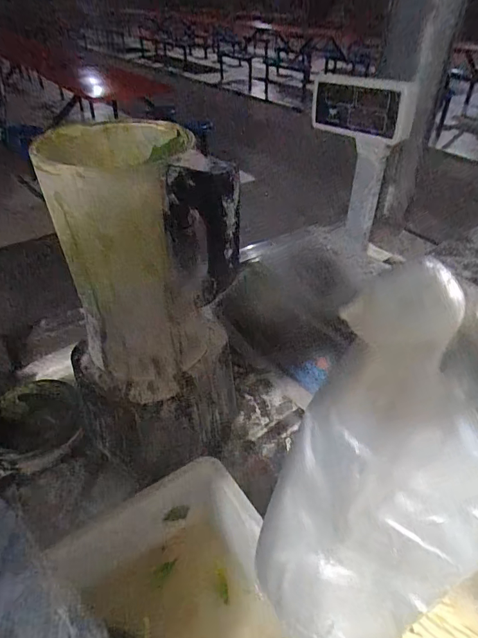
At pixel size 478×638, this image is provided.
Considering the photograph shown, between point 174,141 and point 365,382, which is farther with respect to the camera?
point 174,141

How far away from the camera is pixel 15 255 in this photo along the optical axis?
2.096ft

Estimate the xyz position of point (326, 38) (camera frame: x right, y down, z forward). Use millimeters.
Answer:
(486, -1550, 2312)

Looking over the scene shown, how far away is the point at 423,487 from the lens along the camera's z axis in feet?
0.801

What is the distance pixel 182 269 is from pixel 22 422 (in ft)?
1.271

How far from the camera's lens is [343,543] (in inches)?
11.28

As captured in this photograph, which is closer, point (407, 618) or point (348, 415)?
point (348, 415)

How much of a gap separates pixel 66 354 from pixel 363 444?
641mm

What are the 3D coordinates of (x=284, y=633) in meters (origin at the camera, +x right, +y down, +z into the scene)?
(0.048, 0.335, 0.446)

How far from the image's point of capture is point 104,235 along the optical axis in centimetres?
40.6

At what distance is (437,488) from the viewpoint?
0.241 meters

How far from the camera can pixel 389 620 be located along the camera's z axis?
289 mm

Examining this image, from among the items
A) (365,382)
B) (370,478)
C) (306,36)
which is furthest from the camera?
(306,36)

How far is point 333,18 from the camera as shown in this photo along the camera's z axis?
215.1cm

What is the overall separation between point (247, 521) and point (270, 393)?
0.269m

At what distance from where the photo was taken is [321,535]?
292mm

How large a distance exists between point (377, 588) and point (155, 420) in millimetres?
297

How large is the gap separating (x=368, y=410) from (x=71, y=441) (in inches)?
19.17

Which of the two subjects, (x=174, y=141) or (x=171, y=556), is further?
(x=171, y=556)

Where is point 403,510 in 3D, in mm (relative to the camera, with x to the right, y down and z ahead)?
(101, 117, 255)

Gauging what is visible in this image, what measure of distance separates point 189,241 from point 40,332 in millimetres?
449

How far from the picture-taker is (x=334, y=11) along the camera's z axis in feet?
6.765

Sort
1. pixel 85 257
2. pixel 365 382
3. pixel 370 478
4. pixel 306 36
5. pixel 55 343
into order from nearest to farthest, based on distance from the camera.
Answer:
pixel 365 382 < pixel 370 478 < pixel 85 257 < pixel 55 343 < pixel 306 36
